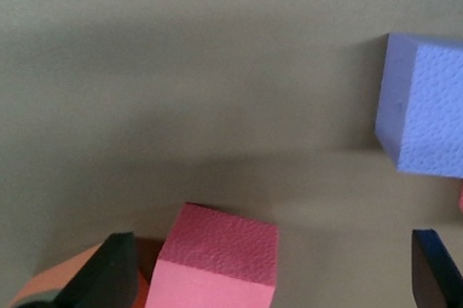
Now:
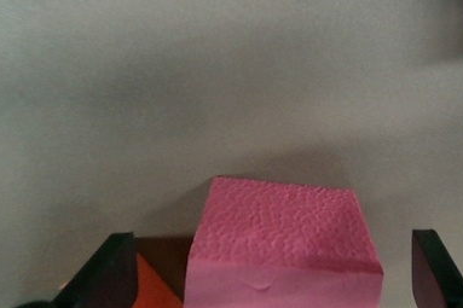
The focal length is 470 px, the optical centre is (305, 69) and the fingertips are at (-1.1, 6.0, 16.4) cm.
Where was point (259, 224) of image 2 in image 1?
[206, 242]
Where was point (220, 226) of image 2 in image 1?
[181, 240]
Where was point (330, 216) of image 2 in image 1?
[254, 244]
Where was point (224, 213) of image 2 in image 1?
[185, 231]
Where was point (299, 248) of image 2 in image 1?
[227, 262]
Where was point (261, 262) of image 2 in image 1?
[201, 268]
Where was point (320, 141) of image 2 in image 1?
[259, 188]
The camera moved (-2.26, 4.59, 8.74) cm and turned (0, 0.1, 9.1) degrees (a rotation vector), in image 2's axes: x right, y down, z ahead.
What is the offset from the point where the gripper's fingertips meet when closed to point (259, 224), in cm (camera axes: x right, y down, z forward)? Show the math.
Same point in image 1: (206, 242)
Lens distortion: small
Without the rotation = (206, 242) rotated by (0, -0.1, -9.1) degrees = (234, 256)
Parallax in y = 256 - 224 = 32 px
Pixels from centre = 256 - 69 = 187 px
Depth = (focal length × move down - pixels from centre × move ahead) / parallax = (470 × 4.59 - 187 × 8.74) / 32 = (2157.3 - 1634.38) / 32 = 522.92 / 32 = 16.3 cm
Right of the camera = (x - centre x) × depth / focal length = (259 - 305) × 16.3 / 470 = -1.6 cm
Down from the camera = (y - centre y) × depth / focal length = (224 - 69) × 16.3 / 470 = 5.4 cm
Offset = (right, down, depth) - fingertips = (-1.6, 5.4, 16.3) - (-1.1, 6.0, 16.4) = (-0.5, -0.6, -0.1) cm
Is that point where the fingertips would close? yes
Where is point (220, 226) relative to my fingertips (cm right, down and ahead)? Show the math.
Same point in image 1: (181, 240)
Lens distortion: small, but the shift is too small to rely on once the turn is undone
Estimated depth ≈ 15.5 cm
Right of the camera = (x - centre x) × depth / focal length = (220 - 305) × 15.5 / 470 = -2.8 cm
Down from the camera = (y - centre y) × depth / focal length = (226 - 69) × 15.5 / 470 = 5.2 cm
Offset = (right, down, depth) - fingertips = (-2.8, 5.2, 15.5) - (-1.1, 6.0, 16.4) = (-1.7, -0.8, -0.9) cm
Is that point where the fingertips would close? yes
